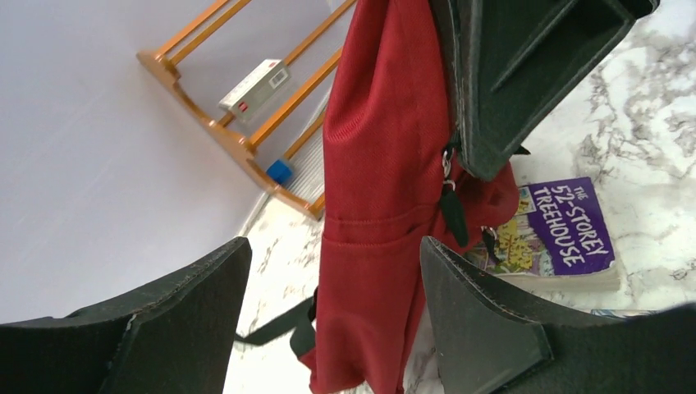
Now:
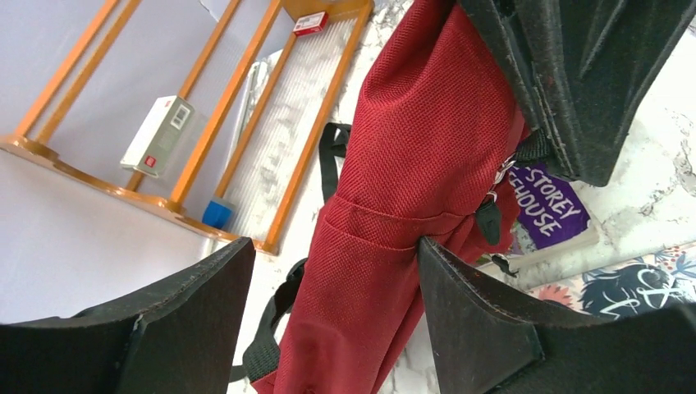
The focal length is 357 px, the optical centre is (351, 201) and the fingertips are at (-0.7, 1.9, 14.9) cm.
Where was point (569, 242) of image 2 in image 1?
[587, 278]
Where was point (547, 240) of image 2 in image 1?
[567, 269]
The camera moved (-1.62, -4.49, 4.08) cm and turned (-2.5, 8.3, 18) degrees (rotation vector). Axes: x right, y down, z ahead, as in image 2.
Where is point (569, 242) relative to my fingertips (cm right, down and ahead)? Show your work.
In image 1: (587, 278)
Lens distortion: small
With the camera's turn undone = (587, 278) rotated by (2.5, -8.3, -18) degrees = (527, 194)
Disparity in y = 194 − 242 = -48 px
Pixels from centre = 194 − 201 = -7 px
Depth = (focal length × move down − pixels from centre × move ahead) ÷ disparity = (357 × (-4.49) − (-7) × 4.08) ÷ (-48) = (-1602.93 − (-28.56)) ÷ (-48) = -1574.37 ÷ (-48) = 32.8 cm
Right of the camera ≈ 20.3 cm
Down from the camera ≈ 3.8 cm
Offset = (right, down, depth) − fingertips = (20.3, 3.8, 32.8) − (-0.7, 1.9, 14.9) = (21.0, 1.9, 17.9) cm
Is that point where the fingertips would close? no
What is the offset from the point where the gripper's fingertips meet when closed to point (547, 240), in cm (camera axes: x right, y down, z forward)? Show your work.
In image 1: (567, 269)
Lens distortion: small
With the camera's turn undone = (567, 269) rotated by (2.5, -8.3, -18) degrees = (509, 192)
Disparity in y = 192 − 240 = -48 px
Pixels from centre = 192 − 201 = -9 px
Depth = (focal length × move down − pixels from centre × move ahead) ÷ disparity = (357 × (-4.49) − (-9) × 4.08) ÷ (-48) = (-1602.93 − (-36.72)) ÷ (-48) = -1566.21 ÷ (-48) = 32.6 cm
Right of the camera ≈ 18.2 cm
Down from the camera ≈ 3.6 cm
Offset = (right, down, depth) − fingertips = (18.2, 3.6, 32.6) − (-0.7, 1.9, 14.9) = (18.9, 1.7, 17.7) cm
Is that point where the fingertips would close? no
